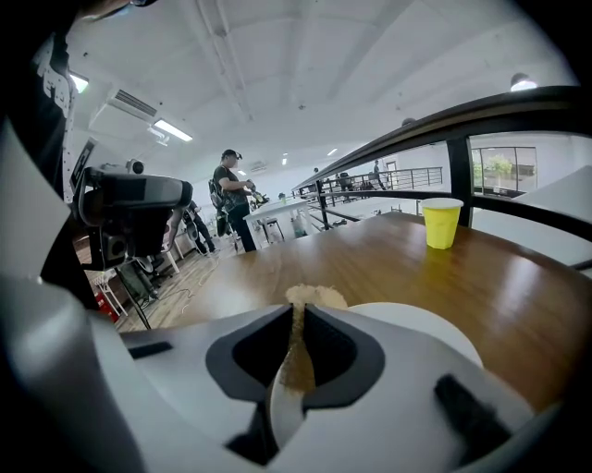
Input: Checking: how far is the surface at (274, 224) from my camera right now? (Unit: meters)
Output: The surface at (274, 224) sits about 3.28 m away.
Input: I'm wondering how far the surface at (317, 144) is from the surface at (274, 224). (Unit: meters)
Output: Looks like 2.73 m.
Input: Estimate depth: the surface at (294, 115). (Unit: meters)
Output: It's roughly 3.12 m from the lens.
